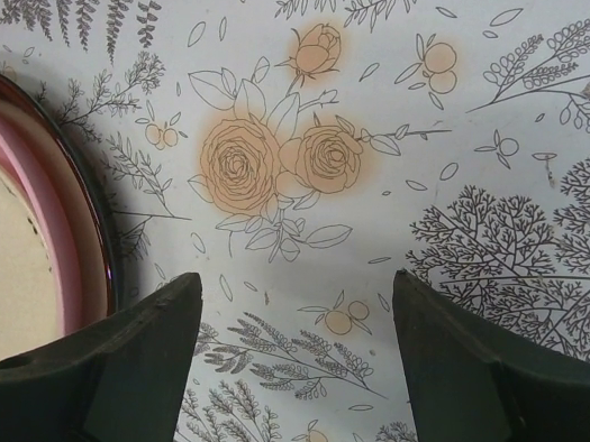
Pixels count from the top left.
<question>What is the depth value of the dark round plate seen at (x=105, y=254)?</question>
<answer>7.8 inches</answer>
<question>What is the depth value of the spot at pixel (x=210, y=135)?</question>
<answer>7.5 inches</answer>
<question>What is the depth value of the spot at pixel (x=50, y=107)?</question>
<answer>9.1 inches</answer>
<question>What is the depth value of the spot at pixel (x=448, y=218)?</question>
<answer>6.0 inches</answer>
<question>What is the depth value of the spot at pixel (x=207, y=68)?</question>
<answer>7.3 inches</answer>
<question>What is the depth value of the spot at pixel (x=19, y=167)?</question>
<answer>7.5 inches</answer>
